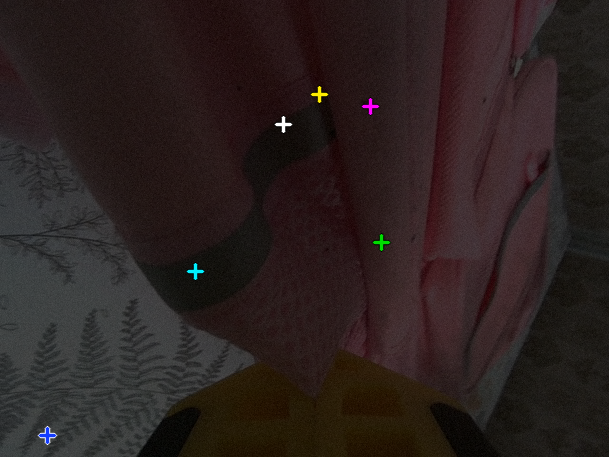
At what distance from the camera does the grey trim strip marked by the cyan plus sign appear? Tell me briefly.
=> Approximately 5.3 centimetres.
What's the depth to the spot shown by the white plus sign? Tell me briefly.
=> Somewhere near 7.0 centimetres.
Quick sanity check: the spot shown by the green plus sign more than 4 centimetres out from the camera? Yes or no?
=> Yes
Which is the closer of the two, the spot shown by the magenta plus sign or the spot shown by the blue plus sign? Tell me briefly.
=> Going with the spot shown by the magenta plus sign.
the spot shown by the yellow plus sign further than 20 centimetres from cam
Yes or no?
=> No
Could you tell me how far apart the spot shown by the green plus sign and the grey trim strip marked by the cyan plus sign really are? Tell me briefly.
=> roughly 4.2 centimetres
